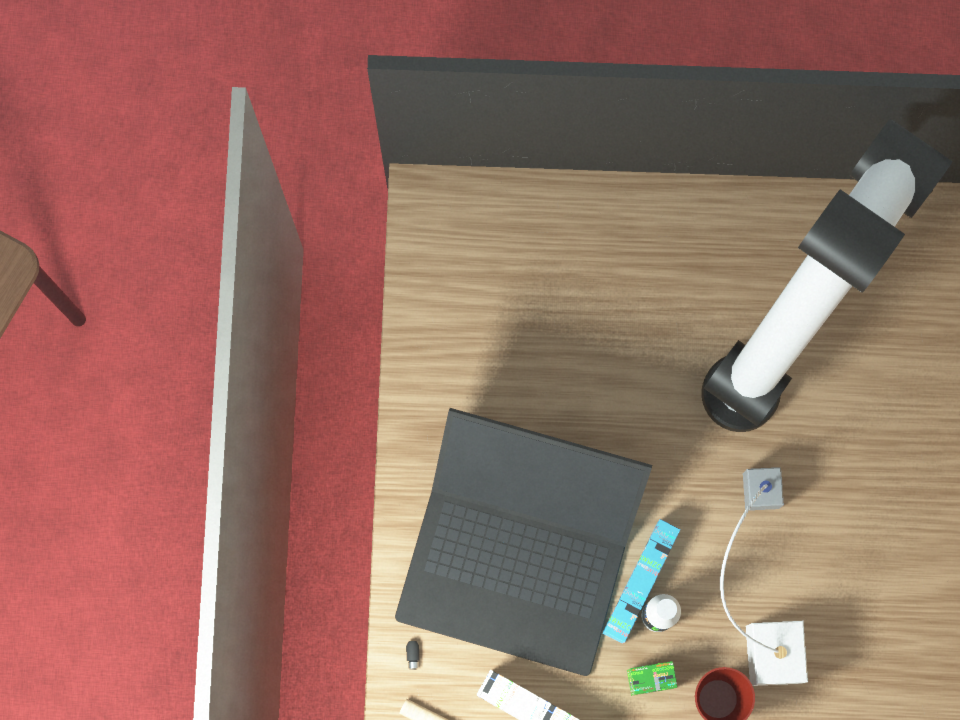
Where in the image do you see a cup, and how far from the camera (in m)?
[724,695], 3.123 m

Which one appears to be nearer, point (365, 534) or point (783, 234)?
point (783, 234)

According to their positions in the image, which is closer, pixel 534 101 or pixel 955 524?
pixel 534 101

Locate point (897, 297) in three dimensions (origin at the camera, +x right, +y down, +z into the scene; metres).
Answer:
(0.659, -0.099, 3.242)

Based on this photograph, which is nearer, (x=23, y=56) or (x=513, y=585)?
(x=513, y=585)

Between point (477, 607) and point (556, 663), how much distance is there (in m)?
0.147

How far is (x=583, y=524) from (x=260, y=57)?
136.5cm

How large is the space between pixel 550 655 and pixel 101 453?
1157 mm

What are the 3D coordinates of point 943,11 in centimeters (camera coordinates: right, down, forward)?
(91.5, -68.8, 405.4)

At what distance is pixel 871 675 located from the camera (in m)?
3.133

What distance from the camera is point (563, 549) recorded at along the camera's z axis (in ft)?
10.354

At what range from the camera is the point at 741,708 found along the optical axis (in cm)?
308.2

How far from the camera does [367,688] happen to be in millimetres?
3130

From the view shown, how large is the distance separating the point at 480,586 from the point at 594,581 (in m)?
0.175

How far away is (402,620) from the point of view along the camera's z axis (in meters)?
3.137

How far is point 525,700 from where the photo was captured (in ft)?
9.992

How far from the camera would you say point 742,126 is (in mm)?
3024

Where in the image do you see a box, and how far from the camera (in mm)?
[652,678], 3055 mm

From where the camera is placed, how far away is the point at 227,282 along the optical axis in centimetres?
293.7
